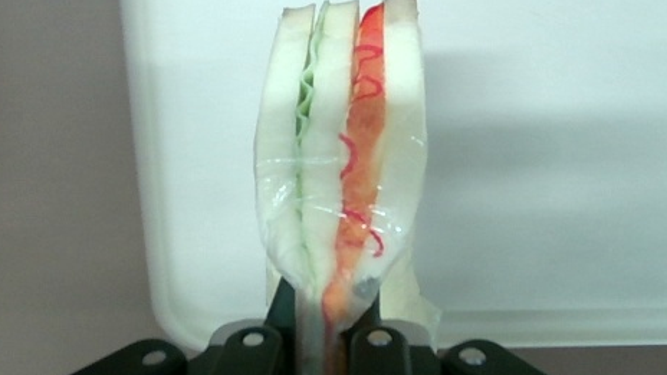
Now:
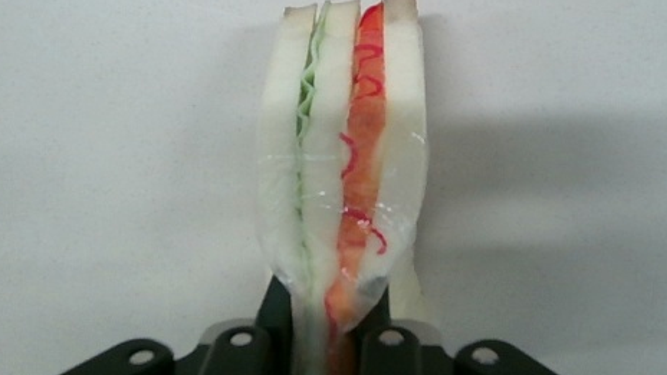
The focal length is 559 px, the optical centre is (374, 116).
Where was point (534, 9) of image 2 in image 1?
[609, 13]
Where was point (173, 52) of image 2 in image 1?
hidden
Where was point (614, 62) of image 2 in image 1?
[664, 51]
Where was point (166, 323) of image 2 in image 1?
hidden
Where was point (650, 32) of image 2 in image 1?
out of view
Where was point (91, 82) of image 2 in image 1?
hidden
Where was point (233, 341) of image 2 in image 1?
on the gripper
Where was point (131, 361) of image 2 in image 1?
on the gripper
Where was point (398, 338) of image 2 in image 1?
on the gripper
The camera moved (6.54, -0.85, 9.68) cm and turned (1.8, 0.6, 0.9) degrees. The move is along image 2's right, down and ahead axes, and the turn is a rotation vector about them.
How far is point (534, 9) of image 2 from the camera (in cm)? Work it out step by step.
Match in image 1: (609, 13)
Lens distortion: small
Corrected for the turn = (609, 13) rotated by (-1.8, -0.6, -0.9) degrees = (599, 28)
Parallax in x = 599 − 534 = 65 px
Pixels from centre = 599 − 374 = 225 px
Depth = (focal length × move right − pixels from centre × move ahead) ÷ parallax = (559 × 6.54 − 225 × 9.68) ÷ 65 = (3655.86 − 2178) ÷ 65 = 1477.86 ÷ 65 = 22.7 cm
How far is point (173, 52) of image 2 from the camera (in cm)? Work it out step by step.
Match in image 1: hidden, so can't triangulate
Estimated depth ≈ 22.2 cm
